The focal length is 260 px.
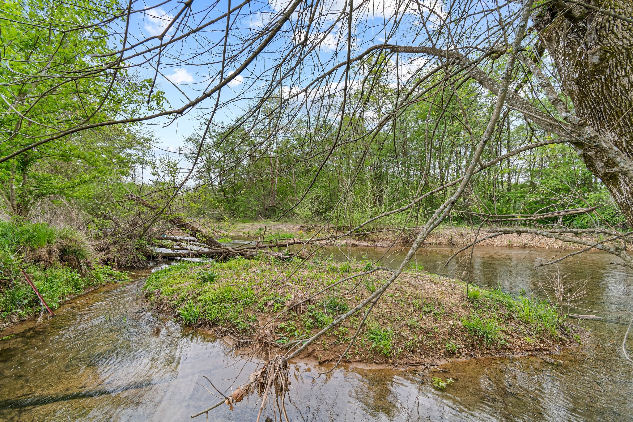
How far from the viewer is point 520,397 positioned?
125 inches

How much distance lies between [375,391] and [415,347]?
3.46ft

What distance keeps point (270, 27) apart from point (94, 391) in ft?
14.4

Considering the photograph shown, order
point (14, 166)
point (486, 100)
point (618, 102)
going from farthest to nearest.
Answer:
1. point (14, 166)
2. point (486, 100)
3. point (618, 102)

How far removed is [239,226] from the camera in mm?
18906

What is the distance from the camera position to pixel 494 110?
0.93 meters

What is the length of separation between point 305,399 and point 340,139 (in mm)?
3053

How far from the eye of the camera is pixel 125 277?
683cm

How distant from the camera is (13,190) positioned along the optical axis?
224 inches

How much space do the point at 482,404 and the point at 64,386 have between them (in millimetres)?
5089

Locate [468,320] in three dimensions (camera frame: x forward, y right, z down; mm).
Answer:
(4438, 2614, 1884)

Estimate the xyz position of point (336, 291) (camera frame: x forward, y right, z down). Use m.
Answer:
(4.05, 0.31, 1.25)

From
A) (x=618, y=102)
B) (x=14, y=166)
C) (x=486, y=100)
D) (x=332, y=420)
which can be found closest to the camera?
(x=618, y=102)

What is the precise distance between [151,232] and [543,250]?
16.6m

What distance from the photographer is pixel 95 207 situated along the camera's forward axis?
796 centimetres

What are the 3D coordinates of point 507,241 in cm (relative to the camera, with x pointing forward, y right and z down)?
(1358, 1004, 162)

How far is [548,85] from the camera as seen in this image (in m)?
1.81

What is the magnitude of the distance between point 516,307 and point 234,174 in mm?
5699

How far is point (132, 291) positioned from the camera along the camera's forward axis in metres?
6.25

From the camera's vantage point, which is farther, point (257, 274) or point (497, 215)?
point (257, 274)

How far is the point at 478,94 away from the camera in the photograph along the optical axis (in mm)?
2428

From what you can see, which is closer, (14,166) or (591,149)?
(591,149)

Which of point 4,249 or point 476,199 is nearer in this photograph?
point 476,199
